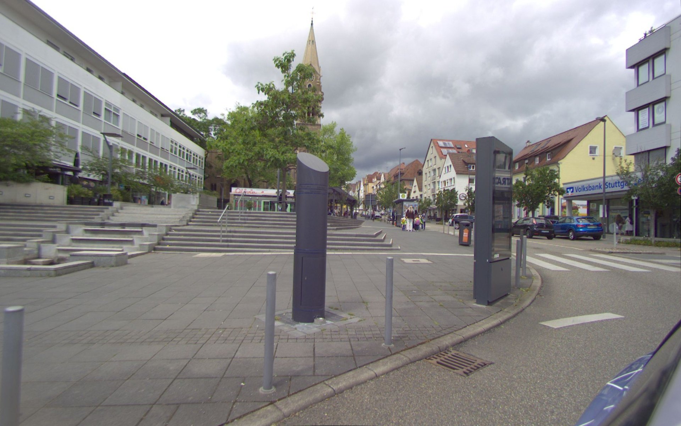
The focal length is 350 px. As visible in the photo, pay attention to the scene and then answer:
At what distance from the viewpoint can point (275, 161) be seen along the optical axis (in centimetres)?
1622

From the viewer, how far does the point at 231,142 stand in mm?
19073

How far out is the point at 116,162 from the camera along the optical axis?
29.3m

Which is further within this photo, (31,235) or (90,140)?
(90,140)

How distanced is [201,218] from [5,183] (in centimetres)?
957

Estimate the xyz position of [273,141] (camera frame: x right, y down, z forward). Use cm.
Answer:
(-355, -369, 2004)

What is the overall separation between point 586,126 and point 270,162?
4497 cm

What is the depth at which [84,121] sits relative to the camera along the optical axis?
29882 mm

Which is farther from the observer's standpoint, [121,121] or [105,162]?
[121,121]

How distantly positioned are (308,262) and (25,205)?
54.2ft

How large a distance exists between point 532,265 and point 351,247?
5825 millimetres

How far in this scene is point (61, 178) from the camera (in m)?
27.7

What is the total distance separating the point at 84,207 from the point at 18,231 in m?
7.48

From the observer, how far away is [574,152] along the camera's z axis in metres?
41.2

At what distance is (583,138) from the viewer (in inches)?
1628

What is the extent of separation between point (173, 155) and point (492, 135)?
50683 millimetres

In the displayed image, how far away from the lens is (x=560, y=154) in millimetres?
42873

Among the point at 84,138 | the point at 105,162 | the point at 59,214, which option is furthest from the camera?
the point at 84,138

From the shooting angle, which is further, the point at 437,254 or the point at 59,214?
the point at 59,214

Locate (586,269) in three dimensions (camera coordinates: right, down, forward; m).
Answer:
(6.70, 1.55, 9.40)

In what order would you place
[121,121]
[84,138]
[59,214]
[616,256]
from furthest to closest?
1. [121,121]
2. [84,138]
3. [59,214]
4. [616,256]

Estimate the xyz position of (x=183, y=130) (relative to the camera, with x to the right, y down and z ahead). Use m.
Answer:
(-24.14, -11.93, 55.85)

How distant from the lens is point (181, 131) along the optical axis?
55077 mm
